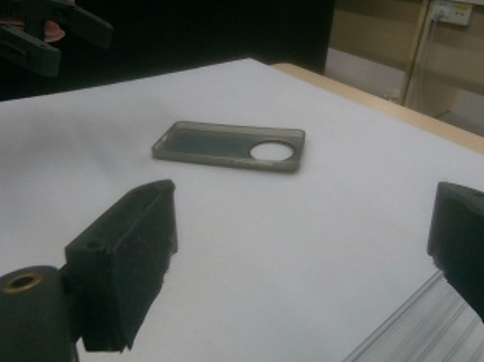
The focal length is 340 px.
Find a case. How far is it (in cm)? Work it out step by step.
Position in the image: (231, 145)
Opposite edges: (157, 140), (303, 152)
Span in the image = √((303 − 157)² + (152 − 140)²) = 146 px
Real span ≈ 17.1 cm
Distance from the camera = focal length × real span / span in the image = 340 × 17.1 / 146 = 39.8 cm
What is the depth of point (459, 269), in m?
0.084
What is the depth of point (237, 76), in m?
0.590
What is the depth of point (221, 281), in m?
0.238
